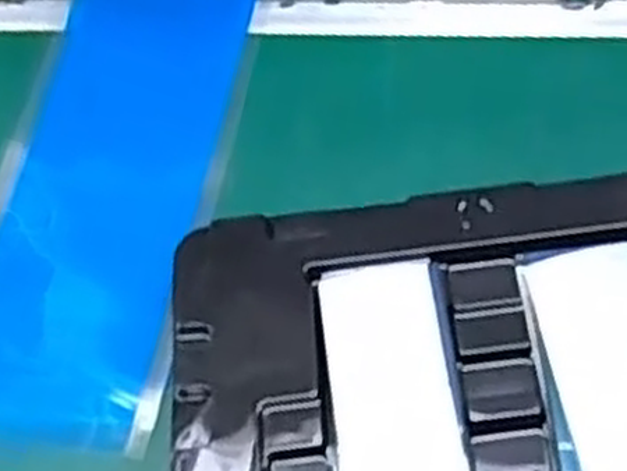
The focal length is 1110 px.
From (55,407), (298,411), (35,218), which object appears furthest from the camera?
(35,218)

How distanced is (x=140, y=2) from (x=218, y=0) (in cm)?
3.7

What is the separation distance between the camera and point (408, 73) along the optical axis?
49.9cm

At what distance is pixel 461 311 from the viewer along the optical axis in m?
0.386

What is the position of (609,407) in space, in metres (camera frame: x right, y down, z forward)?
(0.097, 0.057, 0.363)

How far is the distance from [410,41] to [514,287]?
163 millimetres

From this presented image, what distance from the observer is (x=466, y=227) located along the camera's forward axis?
1.302ft

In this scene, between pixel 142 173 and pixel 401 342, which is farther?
pixel 142 173

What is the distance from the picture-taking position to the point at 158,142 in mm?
489

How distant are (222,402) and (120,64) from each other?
0.191 m

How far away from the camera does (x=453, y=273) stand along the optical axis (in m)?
0.392

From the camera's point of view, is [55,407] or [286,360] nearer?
[286,360]

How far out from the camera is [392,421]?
372 millimetres

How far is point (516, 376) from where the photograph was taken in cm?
37.8

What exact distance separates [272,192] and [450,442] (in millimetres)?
149

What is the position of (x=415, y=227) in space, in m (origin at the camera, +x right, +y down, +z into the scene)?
(0.037, -0.003, 0.400)

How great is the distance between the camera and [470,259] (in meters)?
0.395

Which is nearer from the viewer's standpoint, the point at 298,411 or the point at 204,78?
the point at 298,411

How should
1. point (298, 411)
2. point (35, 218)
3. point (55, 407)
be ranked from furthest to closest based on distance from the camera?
point (35, 218) > point (55, 407) > point (298, 411)

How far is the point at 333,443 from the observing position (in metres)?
0.372

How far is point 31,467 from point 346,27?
0.234m

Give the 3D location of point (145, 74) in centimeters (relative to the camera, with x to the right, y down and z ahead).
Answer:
(-7.5, -7.3, 50.5)
